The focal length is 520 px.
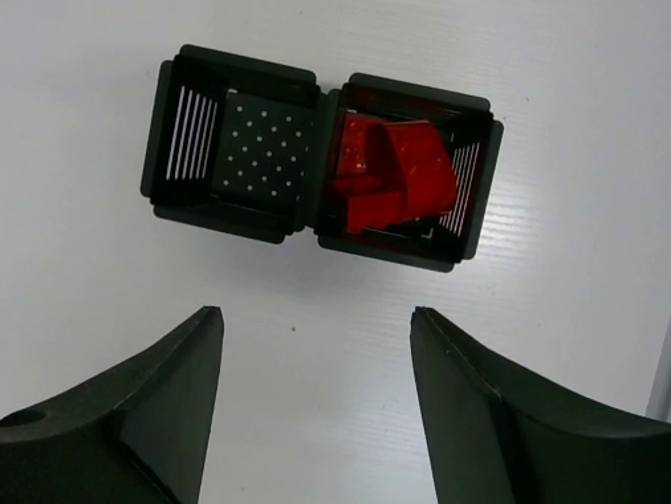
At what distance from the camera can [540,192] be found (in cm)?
35.7

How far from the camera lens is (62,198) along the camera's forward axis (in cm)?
37.0

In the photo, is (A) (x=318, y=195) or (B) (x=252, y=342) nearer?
(A) (x=318, y=195)

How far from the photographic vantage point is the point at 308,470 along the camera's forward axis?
39.3cm

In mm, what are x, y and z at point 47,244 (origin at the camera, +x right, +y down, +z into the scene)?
(-211, -5, 375)

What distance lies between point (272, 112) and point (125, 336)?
0.643 ft

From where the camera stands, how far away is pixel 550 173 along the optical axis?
355 millimetres

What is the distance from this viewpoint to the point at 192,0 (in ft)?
1.14

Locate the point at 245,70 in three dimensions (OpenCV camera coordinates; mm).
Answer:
(-45, -90, 256)

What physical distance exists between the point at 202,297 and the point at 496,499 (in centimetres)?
32.1

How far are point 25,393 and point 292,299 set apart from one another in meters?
0.22

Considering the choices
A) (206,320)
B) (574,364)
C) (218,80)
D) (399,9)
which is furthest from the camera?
(574,364)

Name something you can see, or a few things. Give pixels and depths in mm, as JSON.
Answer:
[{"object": "black containers", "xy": [316, 154], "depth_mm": 255}]

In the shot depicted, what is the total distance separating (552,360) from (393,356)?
113 mm

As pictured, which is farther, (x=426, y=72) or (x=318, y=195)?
(x=426, y=72)

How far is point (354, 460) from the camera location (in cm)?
39.1

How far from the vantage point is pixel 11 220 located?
37.4 cm

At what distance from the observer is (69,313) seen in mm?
382
